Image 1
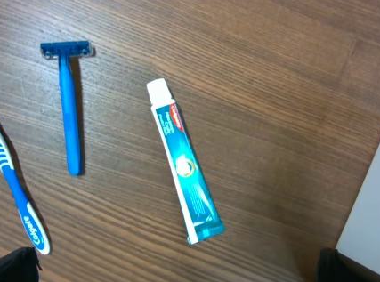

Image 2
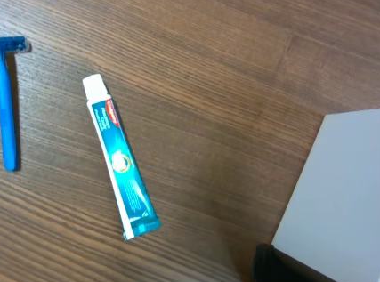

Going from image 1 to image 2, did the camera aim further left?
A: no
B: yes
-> A
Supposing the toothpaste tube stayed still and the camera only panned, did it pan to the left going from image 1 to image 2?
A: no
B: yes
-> A
